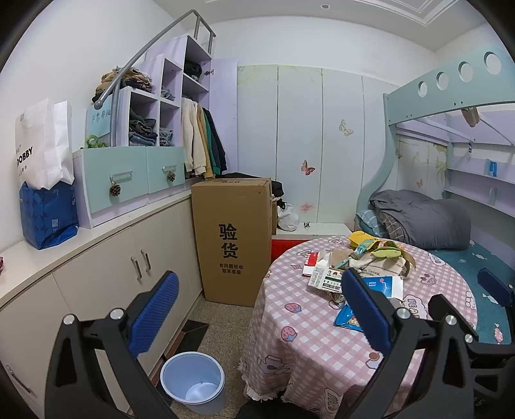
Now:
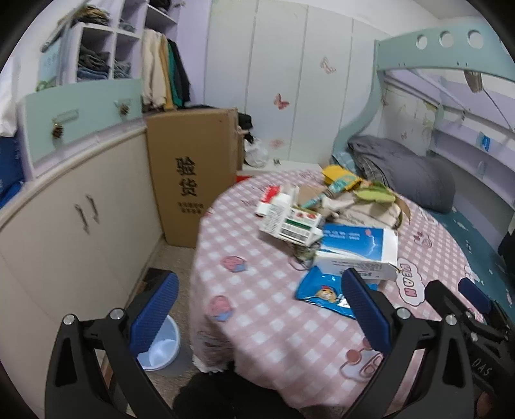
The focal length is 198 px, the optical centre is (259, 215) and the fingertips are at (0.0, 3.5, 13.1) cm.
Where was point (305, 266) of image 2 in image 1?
[340, 306]
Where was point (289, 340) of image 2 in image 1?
[332, 348]
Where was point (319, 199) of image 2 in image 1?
[347, 261]
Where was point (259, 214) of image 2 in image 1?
[306, 274]
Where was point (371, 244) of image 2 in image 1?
[384, 287]
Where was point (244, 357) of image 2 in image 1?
[304, 362]
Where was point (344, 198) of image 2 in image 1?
[365, 258]
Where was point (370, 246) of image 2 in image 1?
[383, 289]
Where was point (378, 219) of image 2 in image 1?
[389, 270]
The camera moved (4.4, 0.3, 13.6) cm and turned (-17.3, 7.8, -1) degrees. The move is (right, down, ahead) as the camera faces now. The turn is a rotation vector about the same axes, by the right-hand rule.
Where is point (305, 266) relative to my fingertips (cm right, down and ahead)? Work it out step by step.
Same point in image 1: (340, 306)
Lens distortion: too large to triangulate
Depth by eye ≈ 24.7 cm
Right of the camera ≈ 6.1 cm
Down from the camera ≈ 6.6 cm
From the fingertips = (right, down, depth) - fingertips = (6.1, 6.6, 24.7) - (0.0, 3.5, 13.1) = (6.1, 3.1, 11.6) cm
Between the fingers? no
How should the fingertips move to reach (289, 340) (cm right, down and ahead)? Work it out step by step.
Same point in image 1: (332, 348)
Lens distortion: too large to triangulate
Depth by eye ≈ 16.1 cm
Right of the camera ≈ 2.9 cm
Down from the camera ≈ 12.1 cm
From the fingertips = (right, down, depth) - fingertips = (2.9, 12.1, 16.1) - (0.0, 3.5, 13.1) = (2.9, 8.6, 3.0) cm
Between the fingers? no
